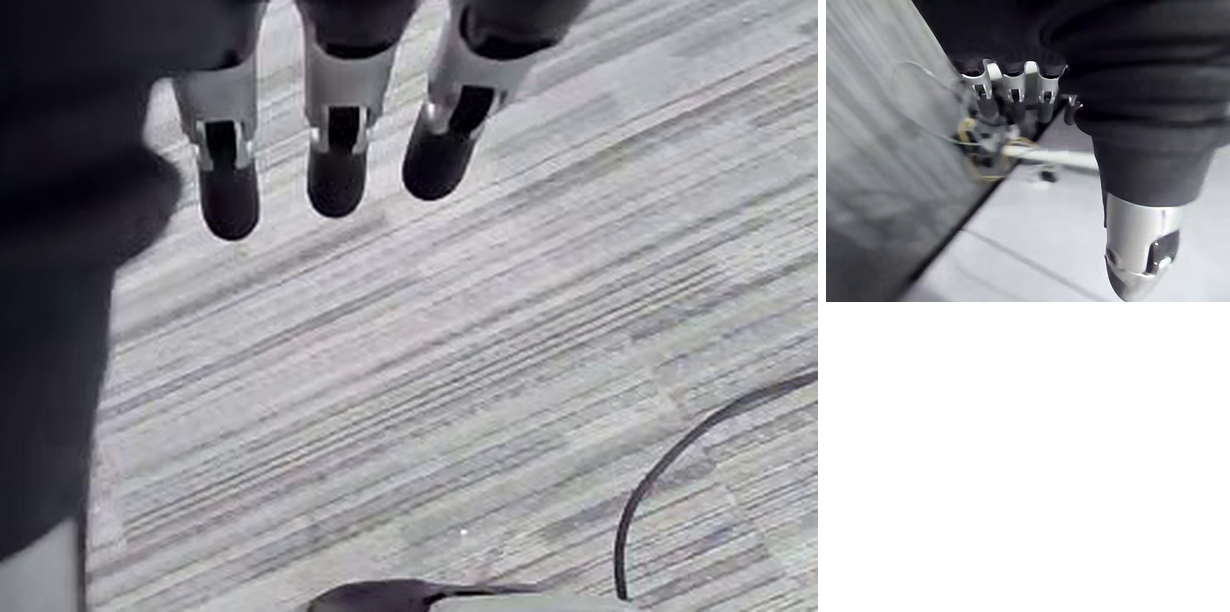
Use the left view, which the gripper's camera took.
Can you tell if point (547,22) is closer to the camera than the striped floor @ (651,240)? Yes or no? Yes.
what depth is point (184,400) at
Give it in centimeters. I'd estimate 65.2 centimeters.
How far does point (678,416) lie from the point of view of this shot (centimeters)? The depth is 62.7 centimeters.
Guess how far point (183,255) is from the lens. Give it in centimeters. Roughly 72.3 centimeters.
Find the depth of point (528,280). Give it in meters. About 0.689 meters from the camera.
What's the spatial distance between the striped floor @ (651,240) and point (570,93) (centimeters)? About 17.9 centimeters apart.
